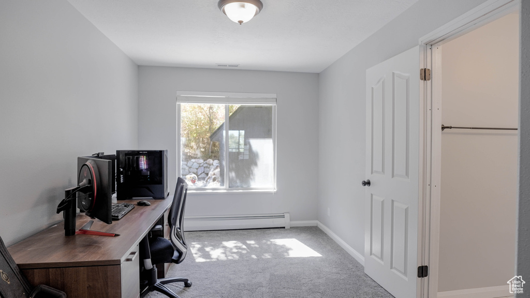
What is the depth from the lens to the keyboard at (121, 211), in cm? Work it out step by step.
Edge pixels: (112, 206), (135, 206)
True span parallel to the image plane ≈ 18.8 cm
Apparent span = 135 − 112 = 23 px
Focal length ≈ 290 px
Depth = focal length × true span ÷ apparent span = 290 × 18.8 ÷ 23 = 237.0 cm
